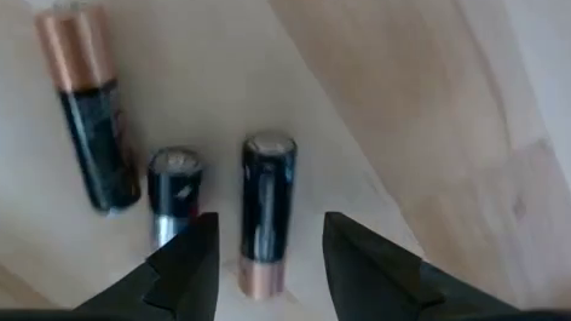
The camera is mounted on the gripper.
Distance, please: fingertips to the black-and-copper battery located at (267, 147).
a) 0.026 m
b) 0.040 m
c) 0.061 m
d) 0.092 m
a
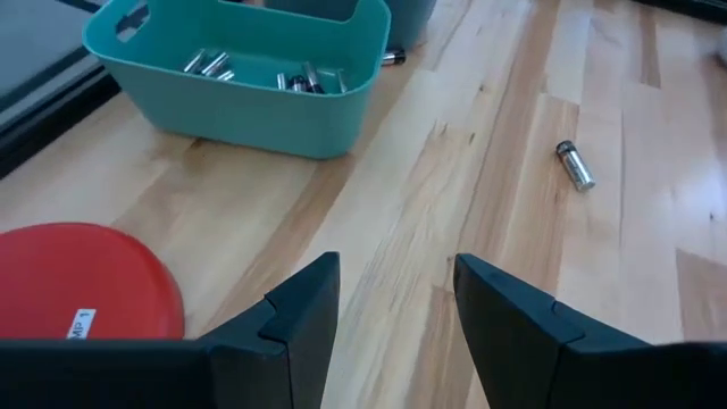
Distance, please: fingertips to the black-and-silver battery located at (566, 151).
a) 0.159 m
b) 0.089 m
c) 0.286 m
c
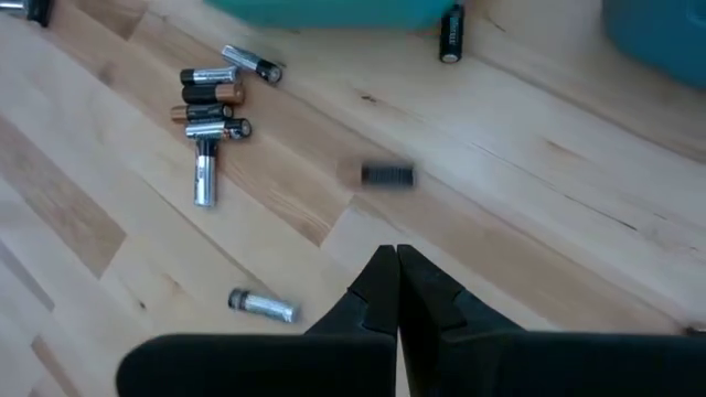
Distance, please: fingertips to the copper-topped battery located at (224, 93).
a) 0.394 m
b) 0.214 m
b
